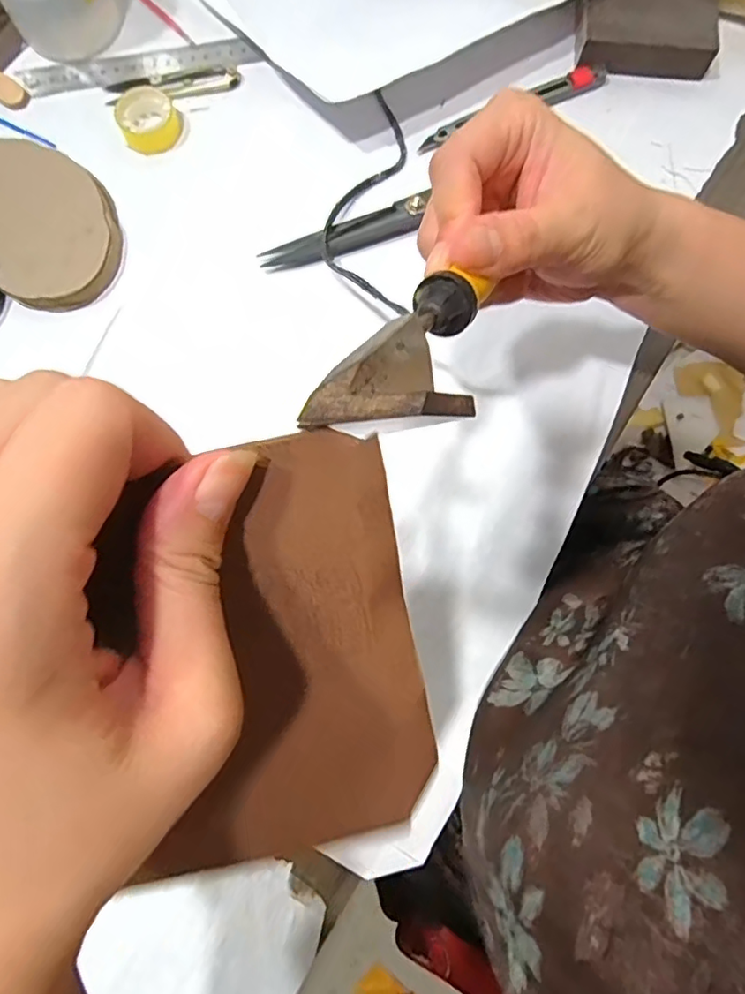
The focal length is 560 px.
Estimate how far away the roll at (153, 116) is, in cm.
42.8
